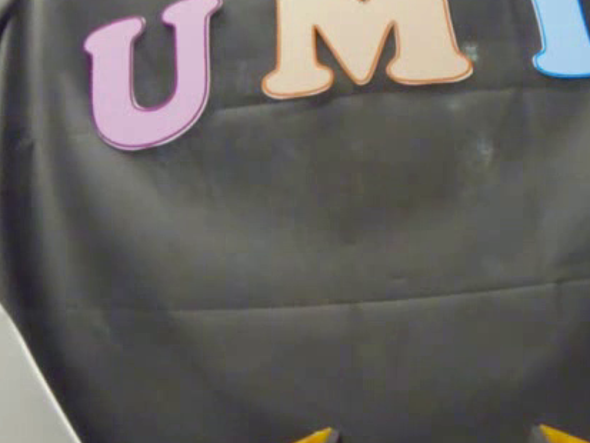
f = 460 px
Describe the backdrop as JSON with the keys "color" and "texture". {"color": "black", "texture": "creased"}
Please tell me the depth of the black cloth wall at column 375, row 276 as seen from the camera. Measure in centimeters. Looks like 62.9 cm.
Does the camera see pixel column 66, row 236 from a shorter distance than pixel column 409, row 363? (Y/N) N
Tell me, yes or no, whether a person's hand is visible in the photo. No, there's no hand visible.
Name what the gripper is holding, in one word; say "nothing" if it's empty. Nothing
